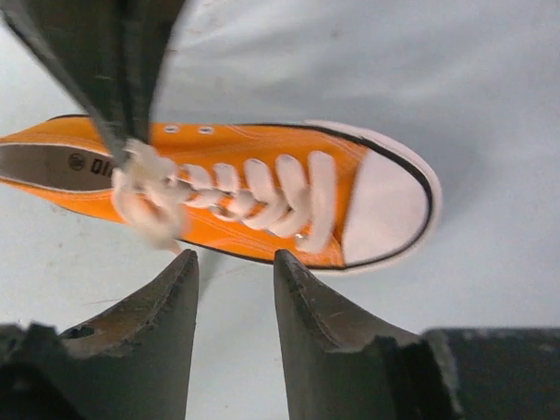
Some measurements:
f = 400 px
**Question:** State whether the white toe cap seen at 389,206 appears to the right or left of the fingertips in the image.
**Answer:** right

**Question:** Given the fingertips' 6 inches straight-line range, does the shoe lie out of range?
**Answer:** no

